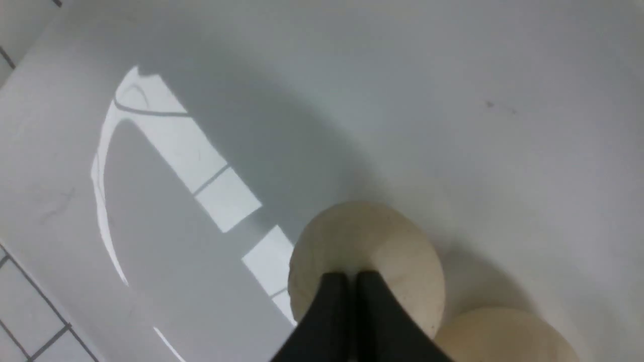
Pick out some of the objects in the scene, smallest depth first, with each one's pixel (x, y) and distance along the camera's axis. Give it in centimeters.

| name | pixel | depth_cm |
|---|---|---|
| beige round object | [350, 238] | 11.9 |
| beige round object | [492, 334] | 14.2 |

